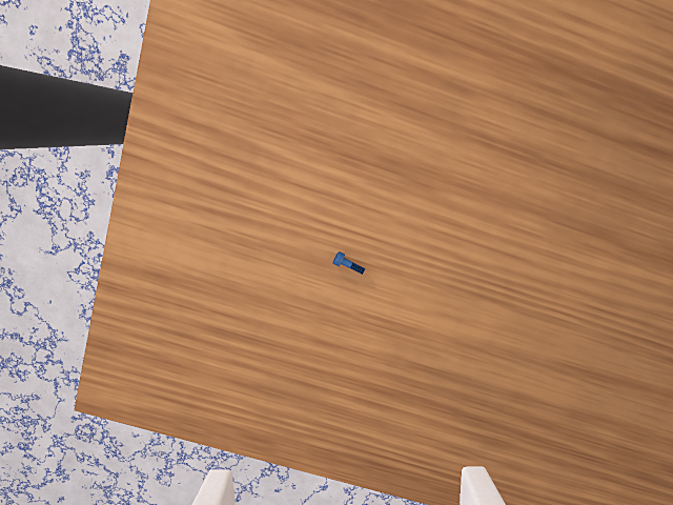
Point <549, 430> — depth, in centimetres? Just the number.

38.6

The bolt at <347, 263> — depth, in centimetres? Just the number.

33.2

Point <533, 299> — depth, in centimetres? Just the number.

35.0

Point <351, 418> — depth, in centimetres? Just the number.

38.1

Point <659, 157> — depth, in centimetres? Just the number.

31.9

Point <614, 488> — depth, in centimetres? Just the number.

40.4

